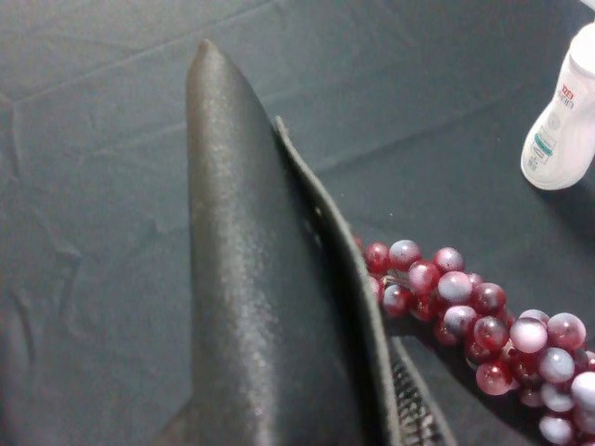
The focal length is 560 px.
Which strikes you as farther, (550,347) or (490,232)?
(490,232)

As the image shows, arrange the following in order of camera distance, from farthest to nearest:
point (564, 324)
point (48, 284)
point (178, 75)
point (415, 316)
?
1. point (178, 75)
2. point (48, 284)
3. point (415, 316)
4. point (564, 324)

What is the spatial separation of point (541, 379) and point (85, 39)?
464 millimetres

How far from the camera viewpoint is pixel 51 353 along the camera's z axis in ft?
1.23

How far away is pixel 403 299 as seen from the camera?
35.1cm

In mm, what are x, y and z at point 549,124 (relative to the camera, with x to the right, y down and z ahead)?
(168, -67, 383)

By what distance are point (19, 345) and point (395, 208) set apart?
27.3 centimetres

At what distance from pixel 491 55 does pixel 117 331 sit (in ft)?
1.25

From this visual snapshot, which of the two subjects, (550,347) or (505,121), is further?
(505,121)

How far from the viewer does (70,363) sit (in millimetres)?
370

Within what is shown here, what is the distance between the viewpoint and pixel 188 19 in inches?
21.01

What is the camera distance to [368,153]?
44.3 cm

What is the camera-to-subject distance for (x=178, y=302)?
1.271ft

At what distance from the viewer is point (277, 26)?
0.53 metres

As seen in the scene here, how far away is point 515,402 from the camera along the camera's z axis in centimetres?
34.0

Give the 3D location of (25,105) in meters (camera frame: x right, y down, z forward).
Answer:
(-0.231, -0.101, 0.483)

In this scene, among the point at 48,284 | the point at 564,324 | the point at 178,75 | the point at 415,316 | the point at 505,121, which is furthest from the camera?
the point at 178,75

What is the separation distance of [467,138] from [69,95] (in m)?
0.33

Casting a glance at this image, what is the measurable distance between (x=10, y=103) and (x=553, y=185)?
0.44 metres

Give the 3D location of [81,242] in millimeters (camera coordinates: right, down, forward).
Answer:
(-158, 13, 414)

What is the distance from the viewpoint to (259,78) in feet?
1.60

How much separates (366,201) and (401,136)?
0.07 m

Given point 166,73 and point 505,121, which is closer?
point 505,121
